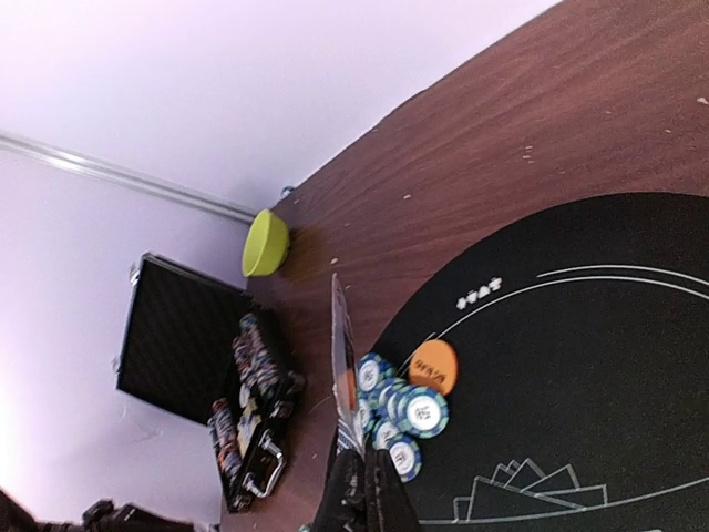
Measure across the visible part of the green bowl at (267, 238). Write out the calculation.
True span ≈ 9.8 cm
Opposite edges: (259, 275), (274, 215)
Span in the image = √((274 − 259)² + (275 − 215)²) = 62 px
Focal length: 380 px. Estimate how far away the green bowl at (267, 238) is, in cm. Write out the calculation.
Depth = focal length × true span ÷ span in the image = 380 × 9.8 ÷ 62 = 60.1 cm
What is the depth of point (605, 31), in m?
0.208
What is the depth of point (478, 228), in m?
0.284
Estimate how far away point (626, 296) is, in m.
0.172
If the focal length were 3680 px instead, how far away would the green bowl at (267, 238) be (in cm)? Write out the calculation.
Depth = focal length × true span ÷ span in the image = 3680 × 9.8 ÷ 62 = 581.7 cm
